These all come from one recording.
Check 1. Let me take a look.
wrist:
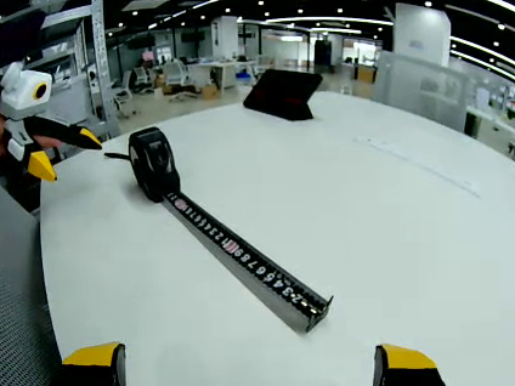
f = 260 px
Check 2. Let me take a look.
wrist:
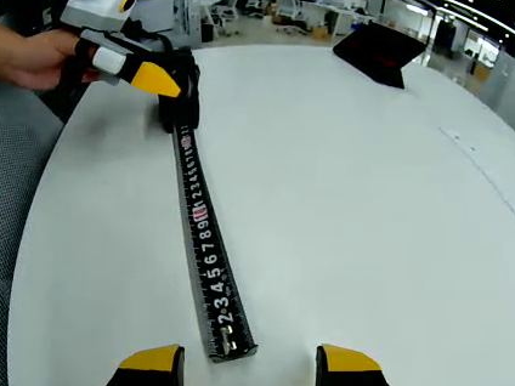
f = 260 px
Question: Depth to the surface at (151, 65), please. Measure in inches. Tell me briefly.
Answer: Somewhere near 7.9 inches.

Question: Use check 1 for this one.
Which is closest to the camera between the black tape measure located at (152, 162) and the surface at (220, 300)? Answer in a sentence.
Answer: The surface at (220, 300) is nearer.

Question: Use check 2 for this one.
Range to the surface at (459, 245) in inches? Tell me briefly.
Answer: Depth: 7.3 inches.

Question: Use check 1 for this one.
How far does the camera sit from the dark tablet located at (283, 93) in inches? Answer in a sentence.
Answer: I'd say 25.5 inches.

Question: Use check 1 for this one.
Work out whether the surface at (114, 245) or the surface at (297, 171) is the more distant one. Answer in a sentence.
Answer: The surface at (297, 171) sits farther back.

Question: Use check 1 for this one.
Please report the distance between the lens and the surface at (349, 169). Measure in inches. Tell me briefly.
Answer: 14.6 inches from the camera.

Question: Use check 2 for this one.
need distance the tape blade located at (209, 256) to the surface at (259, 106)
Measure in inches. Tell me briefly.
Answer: Estimated: 8.8 inches.

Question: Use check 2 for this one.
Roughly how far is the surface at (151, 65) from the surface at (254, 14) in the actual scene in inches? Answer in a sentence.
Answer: I'd say 211.2 inches.

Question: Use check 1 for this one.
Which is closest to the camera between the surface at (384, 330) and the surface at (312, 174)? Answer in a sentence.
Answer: The nearer one is the surface at (384, 330).

